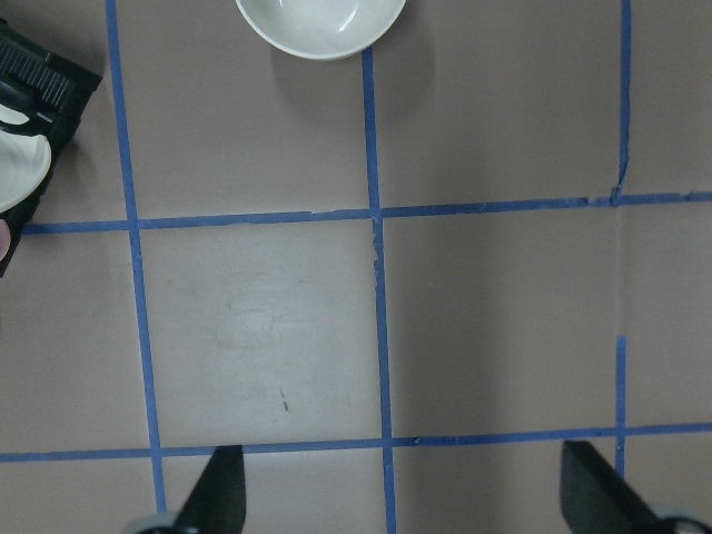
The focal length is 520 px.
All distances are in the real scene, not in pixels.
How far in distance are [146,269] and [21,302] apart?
0.435 feet

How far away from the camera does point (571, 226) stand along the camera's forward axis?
0.505 m

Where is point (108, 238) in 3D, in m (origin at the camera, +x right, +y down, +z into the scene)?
(-0.248, -0.030, 0.512)

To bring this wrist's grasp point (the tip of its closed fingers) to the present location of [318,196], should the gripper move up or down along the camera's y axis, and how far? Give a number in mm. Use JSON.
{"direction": "up", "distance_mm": 129}

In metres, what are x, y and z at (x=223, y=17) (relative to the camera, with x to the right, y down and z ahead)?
(-0.128, -0.237, 0.485)

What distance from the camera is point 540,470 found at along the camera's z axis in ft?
1.771

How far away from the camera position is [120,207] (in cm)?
50.8

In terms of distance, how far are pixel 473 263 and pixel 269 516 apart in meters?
0.343

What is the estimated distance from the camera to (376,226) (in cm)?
50.8

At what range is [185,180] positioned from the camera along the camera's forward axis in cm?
50.4

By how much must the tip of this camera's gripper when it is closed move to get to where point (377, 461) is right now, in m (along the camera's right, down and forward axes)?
(0.007, 0.143, 0.379)

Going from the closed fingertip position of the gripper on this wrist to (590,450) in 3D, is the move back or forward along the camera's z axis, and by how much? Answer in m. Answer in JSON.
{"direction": "back", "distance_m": 0.024}

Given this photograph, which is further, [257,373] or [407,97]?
[257,373]

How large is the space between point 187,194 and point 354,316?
0.204m

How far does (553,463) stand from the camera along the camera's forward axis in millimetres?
539

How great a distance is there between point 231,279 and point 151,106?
0.183m

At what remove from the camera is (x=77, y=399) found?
1.749ft

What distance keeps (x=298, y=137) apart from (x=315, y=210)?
7.2 centimetres

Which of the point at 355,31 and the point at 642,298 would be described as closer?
the point at 355,31

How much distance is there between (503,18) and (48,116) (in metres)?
0.432

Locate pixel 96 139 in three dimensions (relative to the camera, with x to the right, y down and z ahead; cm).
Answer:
(-25.5, -12.6, 50.0)

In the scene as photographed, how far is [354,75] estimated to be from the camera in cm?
49.1

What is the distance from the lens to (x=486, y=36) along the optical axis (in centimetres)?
48.5

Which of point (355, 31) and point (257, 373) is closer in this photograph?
point (355, 31)

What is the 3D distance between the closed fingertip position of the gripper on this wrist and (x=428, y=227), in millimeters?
366
